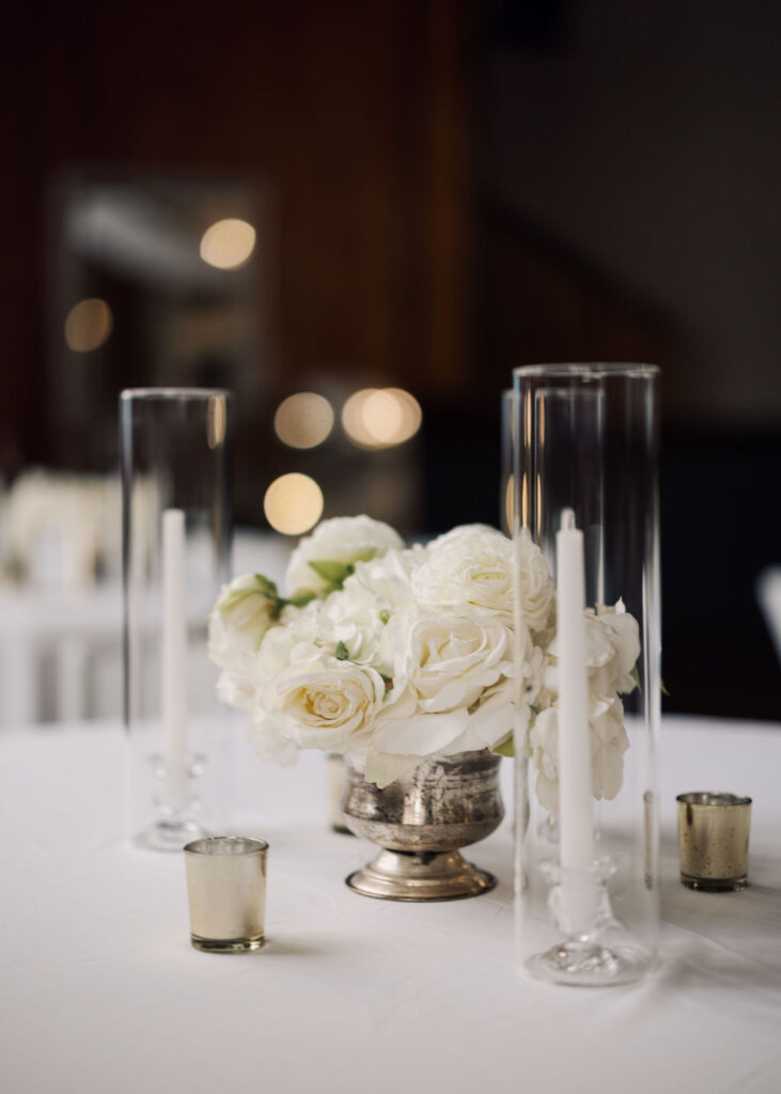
1. Distance of the floral centerpiece from the lens? Report lengths in cm. Answer in a sentence.
The camera is 122 centimetres from the floral centerpiece.
2. How far into the scene is the tall glass cylinder vase near x=589, y=671, counting from the camera? Report lengths in cm. Tell me briefly.
Roughly 116 centimetres from the viewpoint.
3. What's the depth of the white taper candle near x=572, y=725 in this frame? Report lengths in cm. Tell me briefly.
115 centimetres, roughly.
4. camera to the tarnished silver vase near x=425, y=827 distance pls
Report lengths in cm. Tell me briefly.
About 127 centimetres from the camera.
5. whether the point at x=248, y=669 is farther from the viewer than the point at x=622, y=677
Write 1 for yes and 0 for no.
1
6. I want to know how far the vase pedestal foot is from the camera. Report lengths in cm. Tell me briefly.
131 centimetres, roughly.
7. What's the distance to the mercury glass votive holder near x=227, y=893 from the camera position? Report lengths in cm. Tell me briefly.
About 119 centimetres.
8. Guess how far the point at x=89, y=897 is from the lens. Report lengths in cm. Answer in a sentence.
It's roughly 131 centimetres from the lens.
